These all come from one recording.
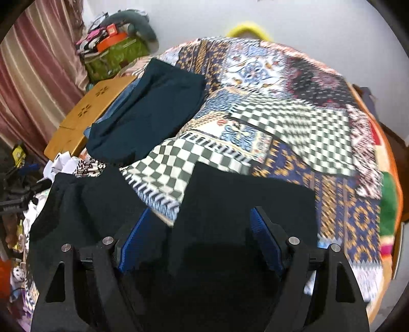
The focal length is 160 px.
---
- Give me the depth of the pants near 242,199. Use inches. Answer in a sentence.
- Its depth is about 6.5 in.
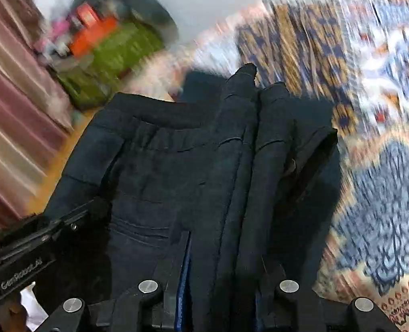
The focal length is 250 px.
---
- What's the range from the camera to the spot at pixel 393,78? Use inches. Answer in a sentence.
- The depth is 9.3 in.
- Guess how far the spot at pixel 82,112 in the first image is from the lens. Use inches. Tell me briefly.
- Close to 20.6 in.
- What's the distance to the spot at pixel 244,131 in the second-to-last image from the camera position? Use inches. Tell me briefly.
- About 8.9 in.
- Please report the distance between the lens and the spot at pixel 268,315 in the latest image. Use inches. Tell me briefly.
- 2.5 in from the camera.
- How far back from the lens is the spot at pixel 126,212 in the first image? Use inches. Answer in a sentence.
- The spot at pixel 126,212 in the first image sits about 6.3 in away.
